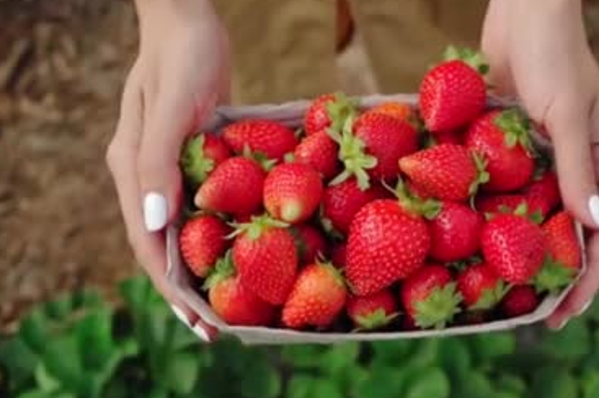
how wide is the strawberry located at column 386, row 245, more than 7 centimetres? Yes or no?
no
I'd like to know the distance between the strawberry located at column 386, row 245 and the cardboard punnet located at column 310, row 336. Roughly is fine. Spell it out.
six centimetres
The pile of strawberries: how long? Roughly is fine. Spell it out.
nineteen centimetres
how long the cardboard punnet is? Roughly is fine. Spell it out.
twenty centimetres
